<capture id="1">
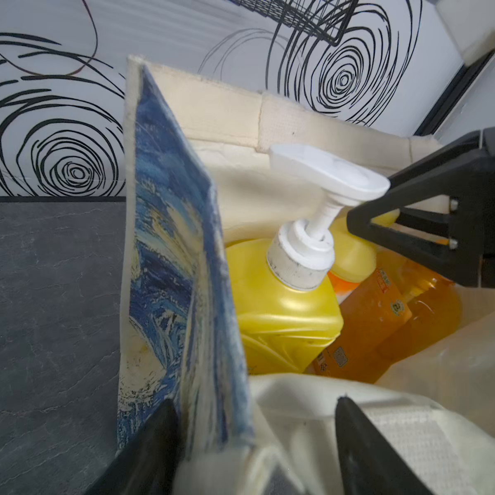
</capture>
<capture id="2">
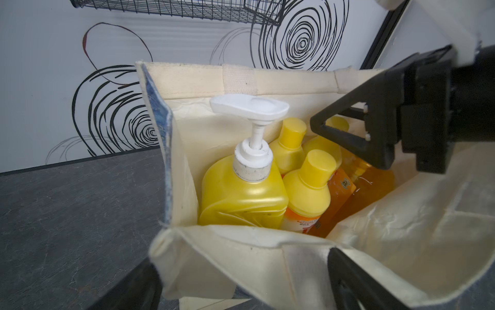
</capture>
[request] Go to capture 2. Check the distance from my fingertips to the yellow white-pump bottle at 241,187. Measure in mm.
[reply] approximately 65 mm
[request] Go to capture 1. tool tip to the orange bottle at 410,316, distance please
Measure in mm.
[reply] approximately 214 mm
